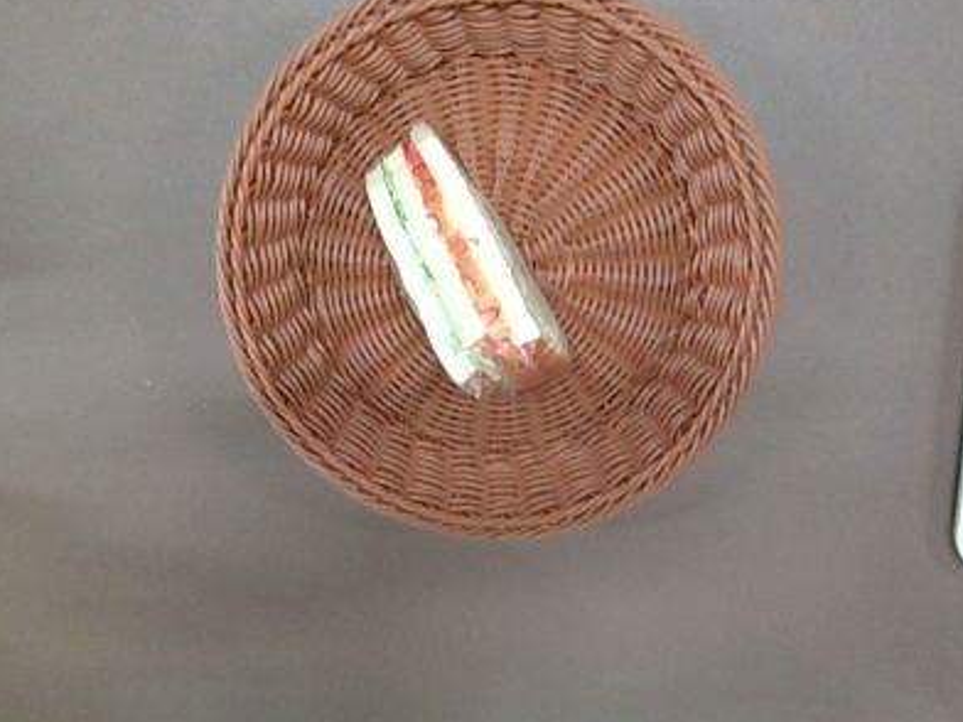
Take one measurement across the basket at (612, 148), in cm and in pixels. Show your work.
Real size ≈ 28.8 cm
Edges: (219, 251), (779, 251)
Size in the image = 779 - 219 = 560 px
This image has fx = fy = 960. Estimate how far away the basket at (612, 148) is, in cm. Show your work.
Distance from the camera = focal length × real size / size in the image = 960 × 28.8 / 560 = 49.4 cm
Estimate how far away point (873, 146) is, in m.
0.524
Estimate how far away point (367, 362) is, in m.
0.552
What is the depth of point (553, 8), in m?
0.457
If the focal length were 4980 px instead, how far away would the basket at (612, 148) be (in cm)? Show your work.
Distance from the camera = focal length × real size / size in the image = 4980 × 28.8 / 560 = 256.1 cm
